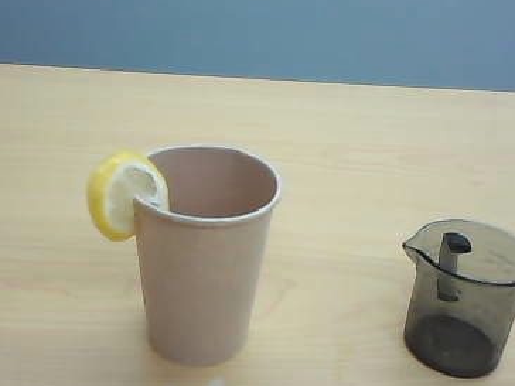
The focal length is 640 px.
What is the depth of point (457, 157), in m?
0.56
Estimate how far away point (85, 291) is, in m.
0.37
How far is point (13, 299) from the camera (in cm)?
36.2
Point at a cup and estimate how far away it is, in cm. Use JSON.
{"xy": [201, 246], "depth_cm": 27.8}
